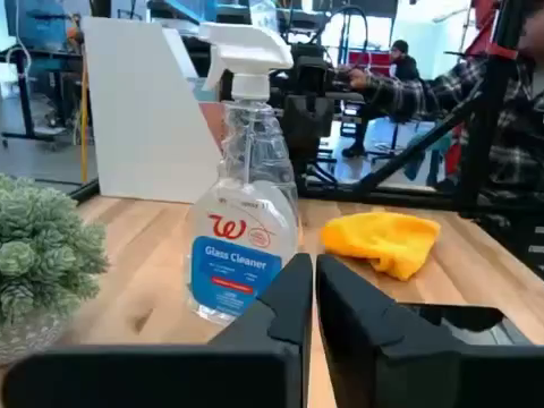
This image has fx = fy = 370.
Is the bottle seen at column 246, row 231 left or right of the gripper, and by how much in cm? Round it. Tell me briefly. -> Around 4 centimeters left.
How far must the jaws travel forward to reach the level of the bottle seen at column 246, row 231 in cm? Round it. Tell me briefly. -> Close to 21 centimeters.
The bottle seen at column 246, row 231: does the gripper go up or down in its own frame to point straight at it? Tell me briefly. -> It's down.
